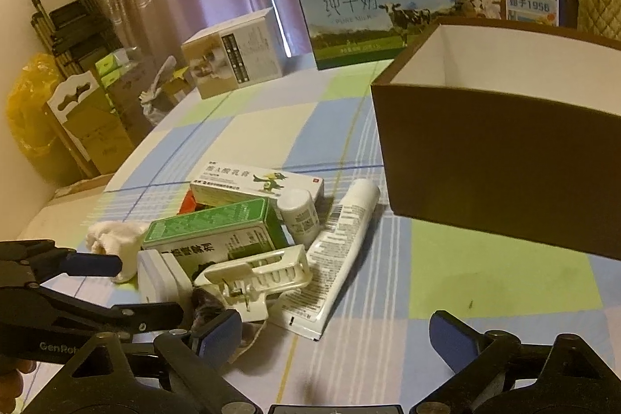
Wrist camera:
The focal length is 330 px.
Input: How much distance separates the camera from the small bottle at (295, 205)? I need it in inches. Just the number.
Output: 9.9
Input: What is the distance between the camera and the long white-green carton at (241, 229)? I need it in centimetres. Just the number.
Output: 23.5
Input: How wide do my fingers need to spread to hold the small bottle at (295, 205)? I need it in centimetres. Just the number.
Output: 2.6
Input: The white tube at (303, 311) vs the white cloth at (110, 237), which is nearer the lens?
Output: white tube
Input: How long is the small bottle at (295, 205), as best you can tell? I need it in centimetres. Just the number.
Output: 4.7
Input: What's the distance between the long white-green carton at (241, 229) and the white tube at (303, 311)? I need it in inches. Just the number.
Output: 2.9
